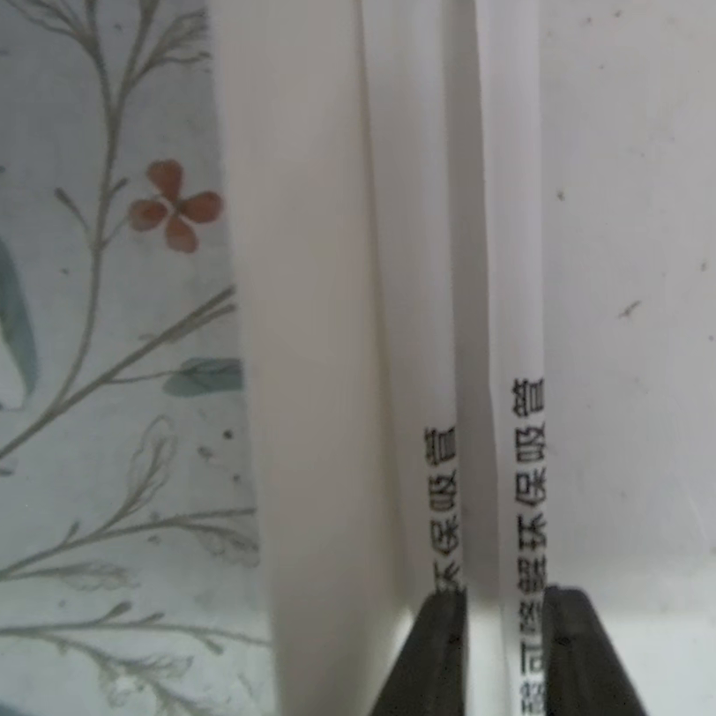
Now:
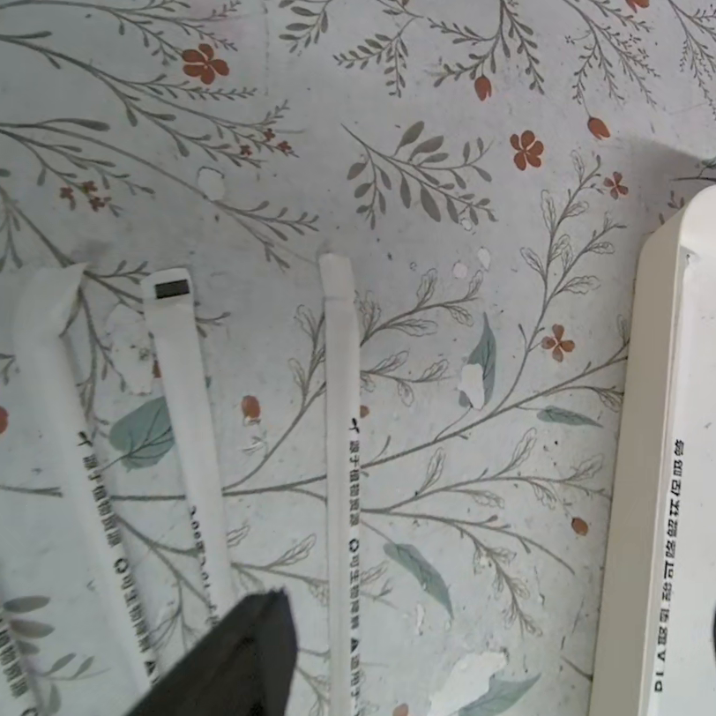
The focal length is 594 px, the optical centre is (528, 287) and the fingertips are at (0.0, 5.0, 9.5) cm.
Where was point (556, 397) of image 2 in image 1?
[201, 337]
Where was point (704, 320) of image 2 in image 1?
[595, 26]
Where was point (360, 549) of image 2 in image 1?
out of view
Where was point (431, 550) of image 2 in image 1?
[8, 685]
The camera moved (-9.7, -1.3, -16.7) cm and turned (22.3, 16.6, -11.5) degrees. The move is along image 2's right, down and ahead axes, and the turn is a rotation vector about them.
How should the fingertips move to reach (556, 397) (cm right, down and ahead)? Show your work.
Same point in image 1: (201, 337)
Lens distortion: small
Corrected for the turn = (201, 337) rotated by (-22.3, -16.6, 11.5) degrees = (-168, 521)
Parallax in x = -168 - 556 = -724 px
Pixels from centre = -168 - 528 = -696 px
Depth = (focal length * move right - pixels from centre * move ahead) / parallax = (594 * (-9.7) - (-696) * (-16.7)) / (-724) = (-5761.8 - 11623.2) / (-724) = -17385 / (-724) = 24.0 cm
Right of the camera ~ 1.1 cm
Down from the camera ~ 4.2 cm
Offset = (right, down, depth) - fingertips = (1.1, 4.2, 24.0) - (0.0, 5.0, 9.5) = (1.1, -0.8, 14.5) cm
Would closing now pinch that exact spot? no
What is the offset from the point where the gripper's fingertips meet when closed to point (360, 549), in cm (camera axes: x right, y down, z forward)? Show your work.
Same point in image 1: out of view, so can't triangulate
Estimated depth ~ 20.3 cm
Right of the camera ~ -5.7 cm
Down from the camera ~ 8.4 cm
Offset = (right, down, depth) - fingertips = (-5.7, 8.4, 20.3) - (0.0, 5.0, 9.5) = (-5.7, 3.4, 10.8) cm
Would closing now pinch that exact spot? no
